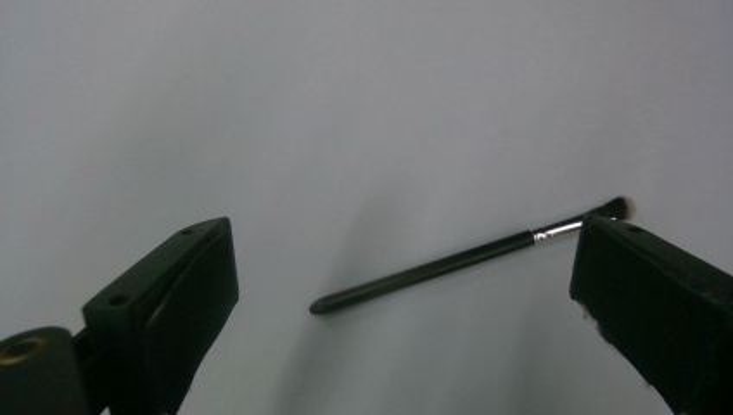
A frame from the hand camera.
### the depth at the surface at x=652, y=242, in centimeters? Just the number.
7.6

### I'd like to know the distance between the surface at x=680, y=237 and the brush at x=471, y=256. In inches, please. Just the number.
3.9

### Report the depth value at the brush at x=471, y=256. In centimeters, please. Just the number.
16.5

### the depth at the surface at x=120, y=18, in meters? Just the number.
0.203

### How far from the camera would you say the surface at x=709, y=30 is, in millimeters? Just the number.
203

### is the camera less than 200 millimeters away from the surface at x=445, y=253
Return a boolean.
True

